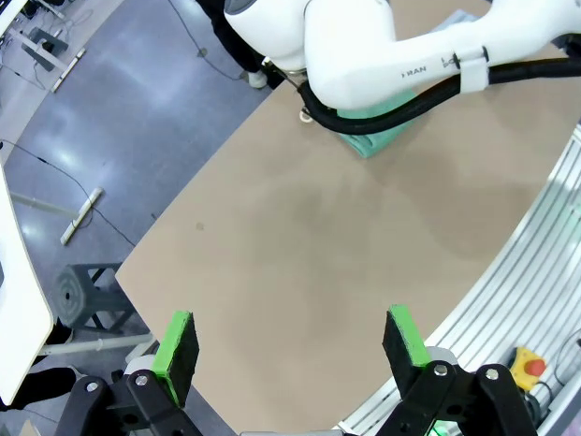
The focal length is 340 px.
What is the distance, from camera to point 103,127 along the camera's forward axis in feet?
7.05

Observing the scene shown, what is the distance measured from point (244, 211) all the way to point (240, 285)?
15.5 centimetres

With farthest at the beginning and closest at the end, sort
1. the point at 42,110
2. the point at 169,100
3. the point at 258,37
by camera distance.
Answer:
the point at 42,110
the point at 169,100
the point at 258,37

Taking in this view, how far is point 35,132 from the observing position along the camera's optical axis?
2465mm

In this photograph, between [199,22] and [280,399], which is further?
[199,22]

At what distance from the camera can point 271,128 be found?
740mm

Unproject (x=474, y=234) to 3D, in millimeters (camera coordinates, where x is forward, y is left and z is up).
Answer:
(579, -349, -30)

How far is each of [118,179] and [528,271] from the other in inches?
85.31

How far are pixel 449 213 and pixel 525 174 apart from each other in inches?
7.64

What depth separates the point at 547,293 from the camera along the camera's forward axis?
2.042 ft

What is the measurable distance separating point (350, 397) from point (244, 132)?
1.984 feet

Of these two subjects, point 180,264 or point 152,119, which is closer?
point 180,264

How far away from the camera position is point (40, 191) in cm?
223.2

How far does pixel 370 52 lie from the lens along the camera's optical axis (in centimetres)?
30.2

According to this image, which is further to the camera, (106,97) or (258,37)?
(106,97)

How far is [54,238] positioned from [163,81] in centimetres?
137.4

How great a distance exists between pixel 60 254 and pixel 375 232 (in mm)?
2280

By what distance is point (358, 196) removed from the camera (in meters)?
0.66

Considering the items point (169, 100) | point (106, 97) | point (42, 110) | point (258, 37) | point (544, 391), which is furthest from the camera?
point (42, 110)

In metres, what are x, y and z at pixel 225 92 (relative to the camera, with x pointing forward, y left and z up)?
(1.897, 0.382, 0.746)

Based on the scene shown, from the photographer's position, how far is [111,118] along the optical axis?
2145 mm

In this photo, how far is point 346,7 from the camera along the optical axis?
0.31 m

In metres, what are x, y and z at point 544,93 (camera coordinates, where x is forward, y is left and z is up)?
(0.588, -0.587, 0.292)
